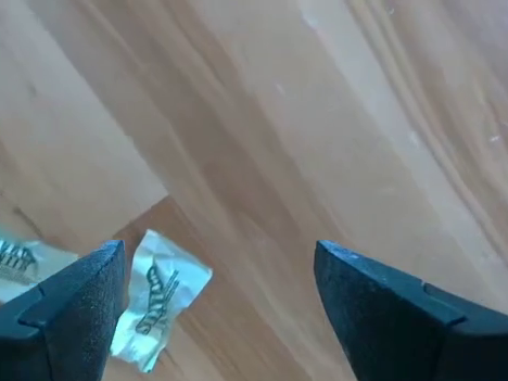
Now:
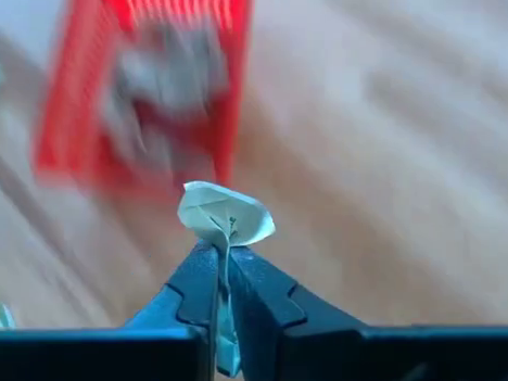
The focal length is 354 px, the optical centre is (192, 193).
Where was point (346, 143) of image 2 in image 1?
out of view
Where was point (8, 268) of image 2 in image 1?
out of view
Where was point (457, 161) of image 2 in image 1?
out of view
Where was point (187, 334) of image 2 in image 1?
on the gripper
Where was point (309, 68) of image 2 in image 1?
out of view
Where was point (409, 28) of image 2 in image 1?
out of view
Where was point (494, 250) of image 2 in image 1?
out of view
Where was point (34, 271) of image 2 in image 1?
out of view
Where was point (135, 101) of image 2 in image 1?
out of view
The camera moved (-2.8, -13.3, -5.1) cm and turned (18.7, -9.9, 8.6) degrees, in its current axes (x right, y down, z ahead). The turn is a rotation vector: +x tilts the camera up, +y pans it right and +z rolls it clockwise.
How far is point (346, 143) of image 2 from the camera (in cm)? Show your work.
In image 1: out of view, so can't triangulate
Depth by eye ~ 22.4 cm
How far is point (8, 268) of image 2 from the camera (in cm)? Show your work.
In image 1: out of view, so can't triangulate
Depth by eye ~ 25.0 cm
